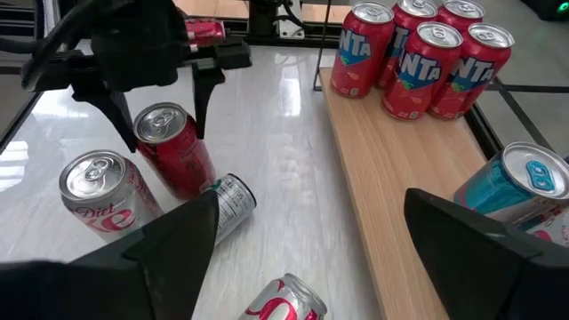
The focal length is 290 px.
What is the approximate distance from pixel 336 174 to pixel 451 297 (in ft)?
1.10

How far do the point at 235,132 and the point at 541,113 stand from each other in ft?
7.01

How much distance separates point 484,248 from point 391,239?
26.0 centimetres

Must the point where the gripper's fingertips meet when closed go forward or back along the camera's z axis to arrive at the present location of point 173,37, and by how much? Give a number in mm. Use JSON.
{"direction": "forward", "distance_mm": 91}

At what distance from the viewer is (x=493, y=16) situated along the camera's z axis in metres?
2.54

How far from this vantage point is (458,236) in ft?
0.26

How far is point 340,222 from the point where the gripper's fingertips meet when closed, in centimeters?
27.9

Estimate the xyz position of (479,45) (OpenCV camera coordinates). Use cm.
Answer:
(23.6, -13.5, 34.0)

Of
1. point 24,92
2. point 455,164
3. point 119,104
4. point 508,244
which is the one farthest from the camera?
point 24,92

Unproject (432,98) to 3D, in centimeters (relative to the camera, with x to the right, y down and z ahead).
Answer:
(20.5, -8.3, 39.2)

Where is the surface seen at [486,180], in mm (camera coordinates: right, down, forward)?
(168, 17, 235)

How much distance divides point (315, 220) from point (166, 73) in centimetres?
25.2

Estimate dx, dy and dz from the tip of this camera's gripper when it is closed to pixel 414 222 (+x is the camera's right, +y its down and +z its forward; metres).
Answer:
(0.037, 0.004, -0.007)

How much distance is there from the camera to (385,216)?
33.1cm

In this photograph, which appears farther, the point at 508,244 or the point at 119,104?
the point at 119,104

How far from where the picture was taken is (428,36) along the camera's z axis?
33.9 centimetres

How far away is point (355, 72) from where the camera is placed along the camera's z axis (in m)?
0.41

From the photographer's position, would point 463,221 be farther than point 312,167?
No

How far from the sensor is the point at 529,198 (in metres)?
0.21

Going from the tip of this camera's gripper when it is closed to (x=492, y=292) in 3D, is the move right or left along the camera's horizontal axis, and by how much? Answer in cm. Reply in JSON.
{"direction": "right", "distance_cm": 4.1}

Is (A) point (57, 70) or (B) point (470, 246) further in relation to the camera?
(A) point (57, 70)

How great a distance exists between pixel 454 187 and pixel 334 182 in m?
0.15

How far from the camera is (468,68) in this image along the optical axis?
1.165 ft

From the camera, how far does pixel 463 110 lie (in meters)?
0.41

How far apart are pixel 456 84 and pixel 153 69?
1.201 feet

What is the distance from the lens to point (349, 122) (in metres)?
0.42

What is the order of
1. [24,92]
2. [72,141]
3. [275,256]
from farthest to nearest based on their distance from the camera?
[24,92] > [72,141] > [275,256]
